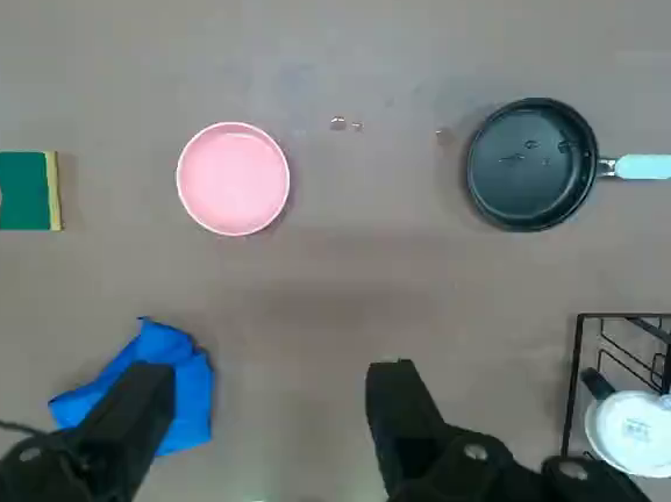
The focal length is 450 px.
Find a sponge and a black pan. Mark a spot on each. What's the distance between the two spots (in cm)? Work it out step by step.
Sponge: pixel (29, 191), depth: about 57.4 cm
Black pan: pixel (530, 166), depth: about 57.3 cm
Offset across the image: about 64.4 cm
Depth offset = 57.4 - 57.3 = 0.1 cm
Total distance = sqrt(offset across the image^2 + depth offset^2) = sqrt(64.4^2 + 0.1^2) = 64.4 cm
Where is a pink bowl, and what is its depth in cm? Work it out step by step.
Position in the image: (233, 178)
Edge pixels: (176, 179), (290, 179)
Size in the image = 290 - 176 = 114 px
Physical size: about 13.7 cm
Distance = focal length * physical size / size in the image = 450 * 13.7 / 114 = 54.1 cm
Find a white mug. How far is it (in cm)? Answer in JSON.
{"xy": [625, 409], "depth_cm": 48.6}
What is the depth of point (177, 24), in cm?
55.3
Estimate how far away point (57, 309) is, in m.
0.625
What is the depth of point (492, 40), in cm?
54.8
